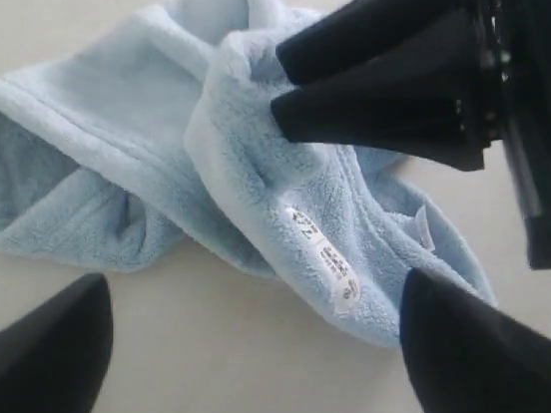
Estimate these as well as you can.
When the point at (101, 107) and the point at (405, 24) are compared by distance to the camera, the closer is the point at (405, 24).
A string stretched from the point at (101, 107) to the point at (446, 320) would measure 23.9 centimetres.
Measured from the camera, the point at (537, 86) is 12.8 centimetres away.
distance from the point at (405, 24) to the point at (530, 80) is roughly 4.5 centimetres
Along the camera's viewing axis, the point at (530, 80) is 12.9 centimetres out.
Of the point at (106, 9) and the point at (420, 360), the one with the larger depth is the point at (106, 9).
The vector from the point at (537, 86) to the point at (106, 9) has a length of 30.1 centimetres.
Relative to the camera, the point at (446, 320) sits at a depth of 9.7 centimetres.
